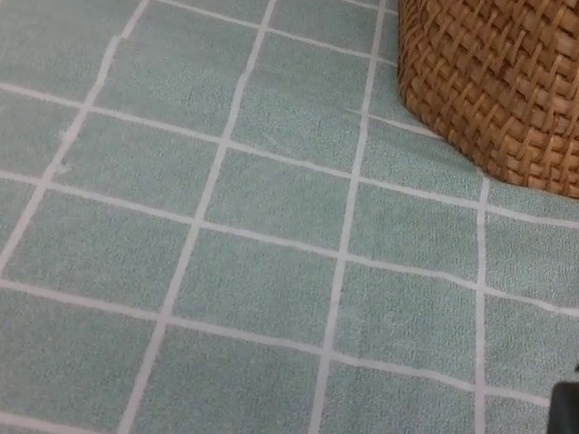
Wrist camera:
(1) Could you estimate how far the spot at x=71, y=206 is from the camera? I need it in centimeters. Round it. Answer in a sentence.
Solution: From the viewpoint of this photo, the spot at x=71, y=206 is 26 cm away.
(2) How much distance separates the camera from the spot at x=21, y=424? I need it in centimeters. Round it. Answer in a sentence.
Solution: Looking through the camera, the spot at x=21, y=424 is about 21 cm away.
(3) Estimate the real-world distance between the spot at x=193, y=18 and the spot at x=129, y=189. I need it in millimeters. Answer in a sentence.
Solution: The distance of the spot at x=193, y=18 from the spot at x=129, y=189 is about 101 mm.
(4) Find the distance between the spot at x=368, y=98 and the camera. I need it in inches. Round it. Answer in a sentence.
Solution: The camera sees the spot at x=368, y=98 at a depth of 13 in.
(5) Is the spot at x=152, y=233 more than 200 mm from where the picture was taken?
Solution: yes
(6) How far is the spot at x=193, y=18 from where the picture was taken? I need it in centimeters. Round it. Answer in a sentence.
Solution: From where the picture was taken, the spot at x=193, y=18 is about 34 cm away.
